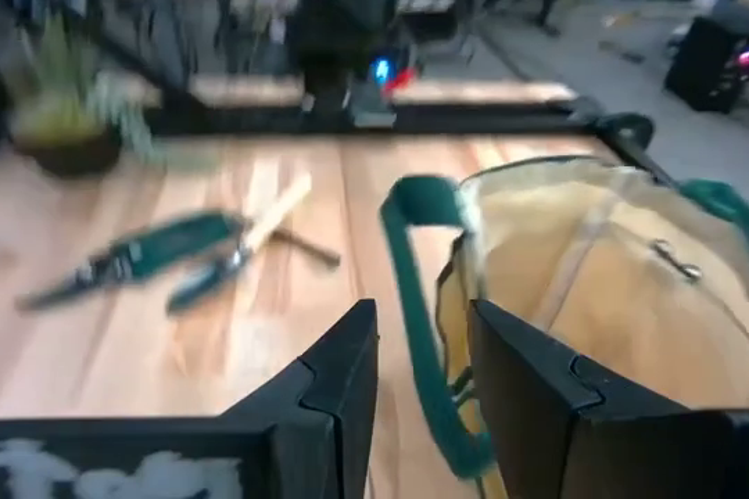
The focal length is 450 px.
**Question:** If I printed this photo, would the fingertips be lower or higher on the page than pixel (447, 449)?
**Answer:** higher

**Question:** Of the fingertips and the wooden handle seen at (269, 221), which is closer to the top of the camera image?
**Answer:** the wooden handle seen at (269, 221)

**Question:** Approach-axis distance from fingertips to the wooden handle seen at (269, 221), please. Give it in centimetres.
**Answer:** 29.1 centimetres

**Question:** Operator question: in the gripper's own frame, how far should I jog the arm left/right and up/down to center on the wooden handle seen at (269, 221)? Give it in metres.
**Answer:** 0.118 metres left; 0.065 metres down

